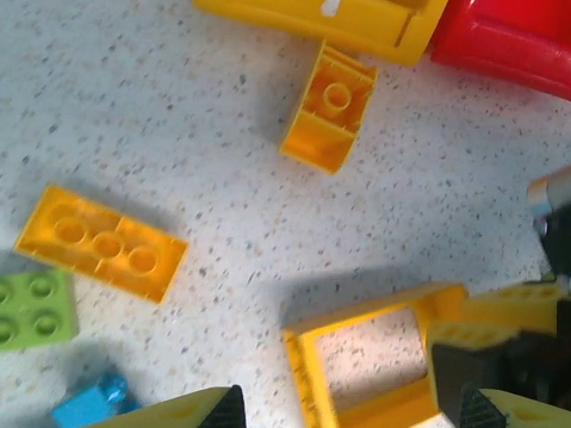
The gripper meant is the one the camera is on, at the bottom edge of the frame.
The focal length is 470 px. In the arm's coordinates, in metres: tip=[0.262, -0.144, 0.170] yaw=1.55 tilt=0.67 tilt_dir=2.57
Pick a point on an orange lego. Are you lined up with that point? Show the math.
Orange lego: at (330, 106)
Spot straight below the gripper: (238, 330)
Offset right in the picture ≈ 0.035 m
Offset up in the picture ≈ 0.110 m
Picture right, in the arm's axes = (cos(yaw), sin(yaw)) = (cos(1.55), sin(1.55)) = (0.021, 1.000)
Picture up, in the arm's axes = (-sin(yaw), cos(yaw)) = (-1.000, 0.021)
Move = offset right × picture right + offset up × picture up = 0.035 × (0.021, 1.000) + 0.110 × (-1.000, 0.021) = (-0.109, 0.037) m
Target = tip + move = (0.262, -0.144) + (-0.109, 0.037) = (0.153, -0.107) m
Distance to move = √((-0.109)² + 0.037²) = 0.115 m
Lined up (within 0.02 m)? 0.115 ≥ 0.02, so no
